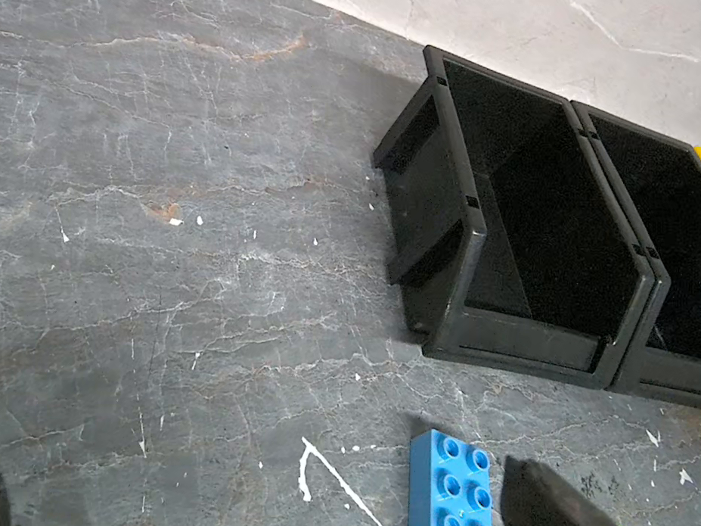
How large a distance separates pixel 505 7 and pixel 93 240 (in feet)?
1.511

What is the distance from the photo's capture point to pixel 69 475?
195 millimetres

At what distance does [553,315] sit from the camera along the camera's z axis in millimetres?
354

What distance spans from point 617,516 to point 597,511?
0.274m

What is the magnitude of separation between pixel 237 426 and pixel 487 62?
476mm

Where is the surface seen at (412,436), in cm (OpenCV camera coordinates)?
(2.9, 8.3, 28.4)

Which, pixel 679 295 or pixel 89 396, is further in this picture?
pixel 679 295

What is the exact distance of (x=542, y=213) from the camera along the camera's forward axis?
374 millimetres

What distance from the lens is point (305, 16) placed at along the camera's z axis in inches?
17.15

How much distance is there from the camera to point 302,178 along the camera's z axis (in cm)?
33.6

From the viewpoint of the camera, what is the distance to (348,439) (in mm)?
265

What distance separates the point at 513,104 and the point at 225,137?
20.2 cm

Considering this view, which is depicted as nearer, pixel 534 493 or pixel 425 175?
pixel 534 493

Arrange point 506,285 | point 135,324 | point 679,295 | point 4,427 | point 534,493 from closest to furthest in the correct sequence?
1. point 534,493
2. point 4,427
3. point 135,324
4. point 506,285
5. point 679,295

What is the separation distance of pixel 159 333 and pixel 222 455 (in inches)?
2.40

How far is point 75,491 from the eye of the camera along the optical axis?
19.4cm

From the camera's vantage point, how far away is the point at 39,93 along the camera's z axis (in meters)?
0.269

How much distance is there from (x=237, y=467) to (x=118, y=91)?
8.72 inches

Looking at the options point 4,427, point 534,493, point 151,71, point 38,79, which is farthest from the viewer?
point 151,71

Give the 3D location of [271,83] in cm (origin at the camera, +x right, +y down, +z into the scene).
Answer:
(-6.1, -12.7, 37.0)

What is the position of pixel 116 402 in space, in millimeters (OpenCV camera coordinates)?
(-104, 57, 216)

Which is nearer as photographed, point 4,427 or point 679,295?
point 4,427

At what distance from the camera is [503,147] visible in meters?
0.403
